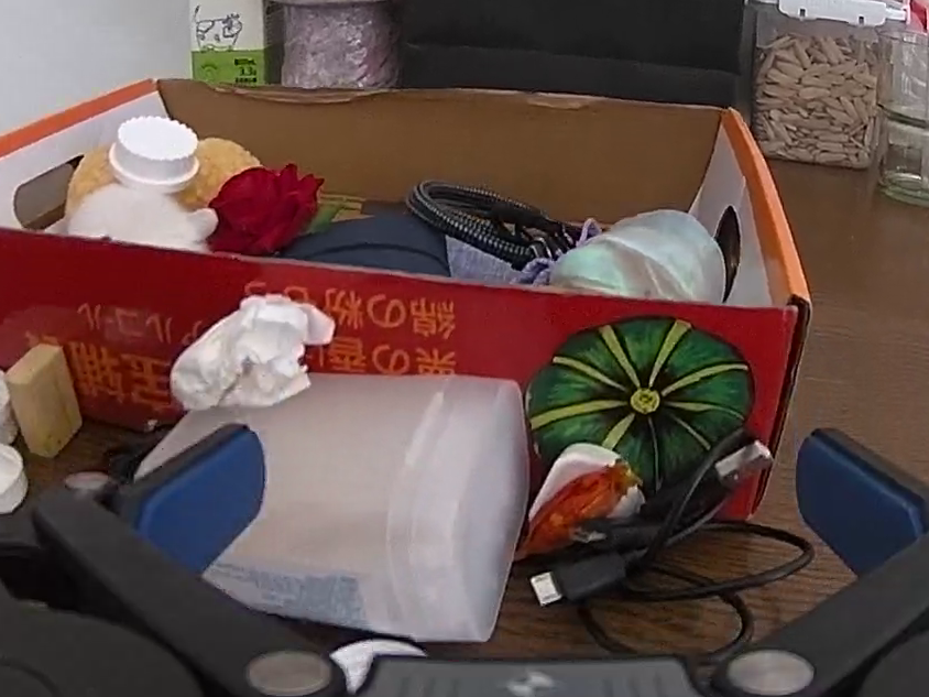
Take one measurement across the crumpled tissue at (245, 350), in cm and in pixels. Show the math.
Real size ≈ 2.4 cm
Endpoints: (221, 320), (285, 399)
Size in the image = √((285 − 221)² + (399 − 320)²) = 102 px
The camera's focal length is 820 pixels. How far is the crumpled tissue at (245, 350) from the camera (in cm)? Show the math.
Depth = focal length × real size / size in the image = 820 × 2.4 / 102 = 19.3 cm
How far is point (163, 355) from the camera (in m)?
0.227
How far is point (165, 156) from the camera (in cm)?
32.2
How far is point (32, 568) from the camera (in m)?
0.073
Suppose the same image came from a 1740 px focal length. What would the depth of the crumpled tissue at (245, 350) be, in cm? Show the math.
Depth = focal length × real size / size in the image = 1740 × 2.4 / 102 = 40.9 cm
